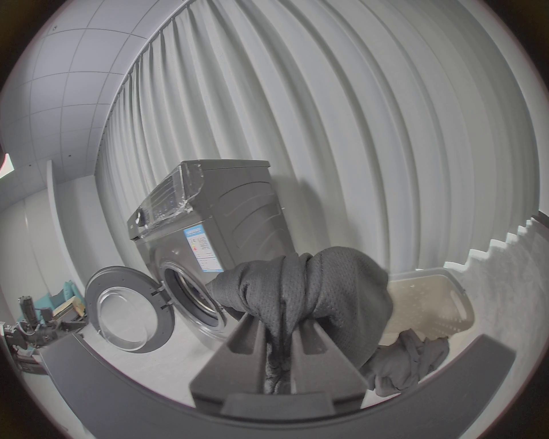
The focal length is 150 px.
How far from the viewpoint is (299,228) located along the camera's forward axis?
79.2 centimetres

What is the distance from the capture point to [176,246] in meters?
0.340

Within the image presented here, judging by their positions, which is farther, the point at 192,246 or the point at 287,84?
the point at 287,84

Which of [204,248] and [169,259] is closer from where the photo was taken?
[204,248]

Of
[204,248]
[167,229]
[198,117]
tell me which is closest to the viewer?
[204,248]

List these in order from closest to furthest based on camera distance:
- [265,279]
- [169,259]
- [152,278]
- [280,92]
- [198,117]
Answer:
1. [265,279]
2. [169,259]
3. [152,278]
4. [280,92]
5. [198,117]

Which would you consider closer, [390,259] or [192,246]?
[192,246]

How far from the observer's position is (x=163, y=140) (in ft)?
3.049

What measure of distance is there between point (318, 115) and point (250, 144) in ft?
1.280

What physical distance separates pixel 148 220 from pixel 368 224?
2.924ft

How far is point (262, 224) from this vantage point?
18.24 inches

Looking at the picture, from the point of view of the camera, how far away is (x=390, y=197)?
2.000 ft

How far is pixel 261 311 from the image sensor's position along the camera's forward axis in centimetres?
6.7

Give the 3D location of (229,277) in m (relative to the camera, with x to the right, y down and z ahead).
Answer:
(-0.029, 0.037, 0.088)

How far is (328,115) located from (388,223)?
612mm

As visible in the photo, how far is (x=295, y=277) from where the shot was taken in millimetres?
74

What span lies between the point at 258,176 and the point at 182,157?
0.787 m

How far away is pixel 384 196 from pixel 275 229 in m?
0.557

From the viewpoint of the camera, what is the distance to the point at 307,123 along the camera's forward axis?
61.3cm

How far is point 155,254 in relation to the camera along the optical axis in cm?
45.4

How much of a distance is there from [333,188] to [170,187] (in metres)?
0.665

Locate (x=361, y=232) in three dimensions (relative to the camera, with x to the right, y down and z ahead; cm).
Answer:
(45.6, 7.2, 71.4)

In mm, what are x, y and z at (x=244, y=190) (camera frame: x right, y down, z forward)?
(-88, -83, 415)
